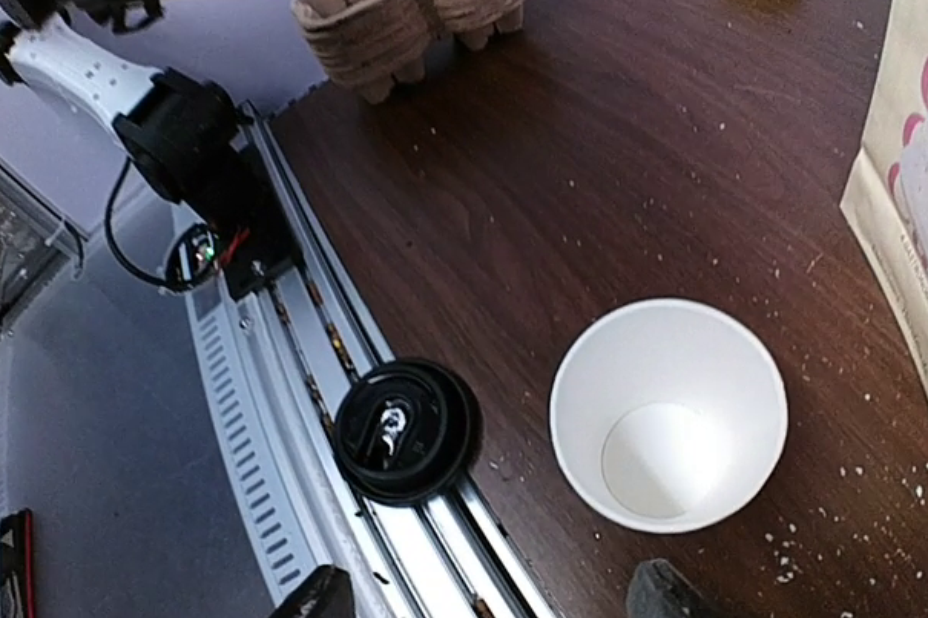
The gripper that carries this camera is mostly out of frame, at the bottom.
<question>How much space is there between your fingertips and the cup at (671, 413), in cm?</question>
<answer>approx. 18.7 cm</answer>
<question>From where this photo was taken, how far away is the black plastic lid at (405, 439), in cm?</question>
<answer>approx. 27.8 cm</answer>
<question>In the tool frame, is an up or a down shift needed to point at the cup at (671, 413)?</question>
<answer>down</answer>
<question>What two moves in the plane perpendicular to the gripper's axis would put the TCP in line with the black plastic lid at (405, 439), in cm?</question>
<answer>left: 4.4 cm, then down: 8.7 cm</answer>
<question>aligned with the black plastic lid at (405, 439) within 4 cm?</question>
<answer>no</answer>
